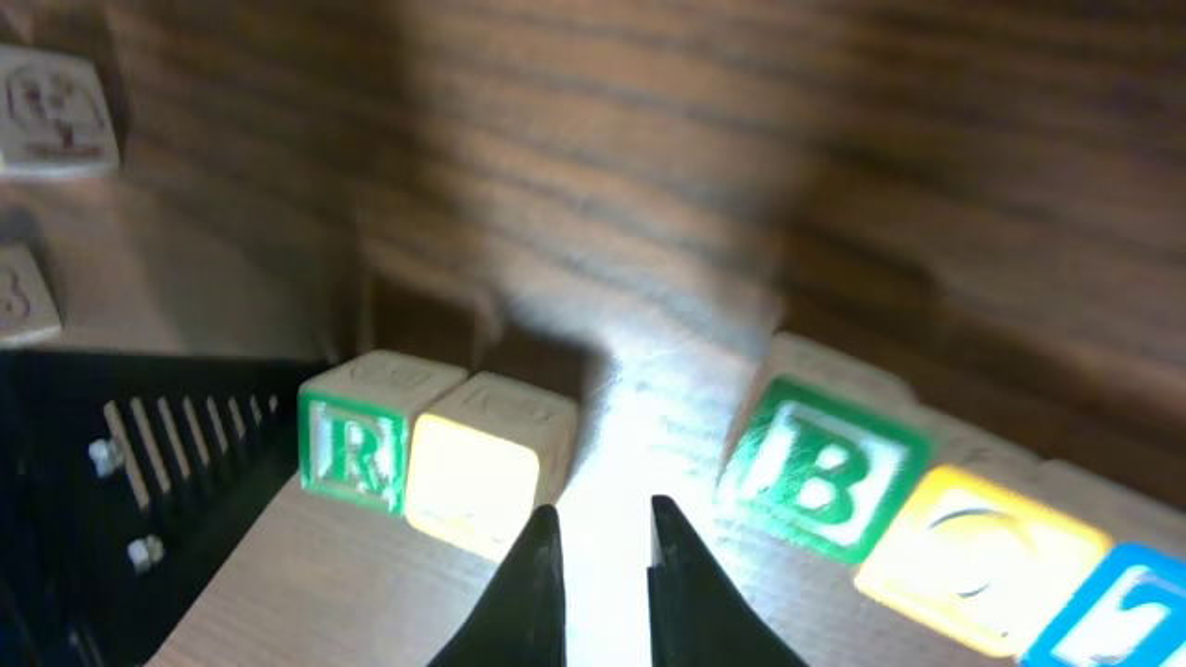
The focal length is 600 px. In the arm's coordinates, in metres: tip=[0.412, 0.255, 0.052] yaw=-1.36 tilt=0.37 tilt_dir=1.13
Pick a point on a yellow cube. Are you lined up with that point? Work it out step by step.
Yellow cube: at (983, 562)
Where the gripper would land: (658, 424)
Error right in the image ≈ 0.065 m
Error up in the image ≈ -0.009 m
Image right, in the arm's axes = (cos(yaw), sin(yaw)) = (cos(-1.36), sin(-1.36)) = (0.209, -0.978)
Image up, in the arm's axes = (-sin(yaw), cos(yaw)) = (0.978, 0.209)
Move = error right × image right + error up × image up = 0.065 × (0.209, -0.978) + (-0.009) × (0.978, 0.209) = (0.005, -0.065) m
Target = tip + move = (0.412, 0.255) + (0.005, -0.065) = (0.417, 0.190) m
Length of the move = √(0.005² + (-0.065)²) = 0.065 m
Lined up (within 0.02 m)? 0.065 ≥ 0.02, so no
